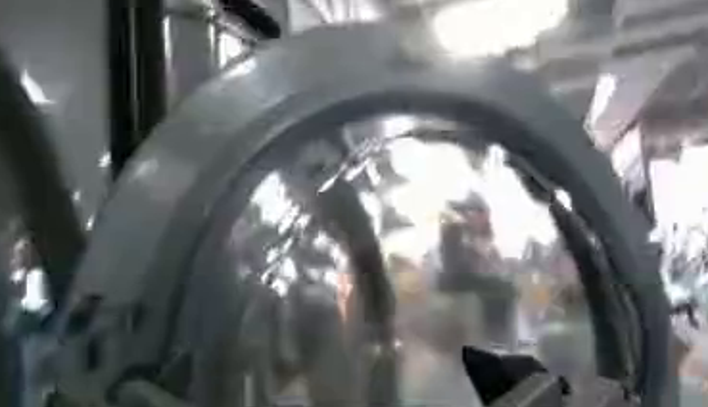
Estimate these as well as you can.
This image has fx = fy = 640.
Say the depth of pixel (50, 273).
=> about 15.3 in
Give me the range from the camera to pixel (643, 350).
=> about 22.0 in
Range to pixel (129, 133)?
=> about 22.9 in
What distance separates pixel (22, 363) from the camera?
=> about 14.1 in
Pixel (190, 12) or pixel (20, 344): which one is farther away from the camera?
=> pixel (190, 12)
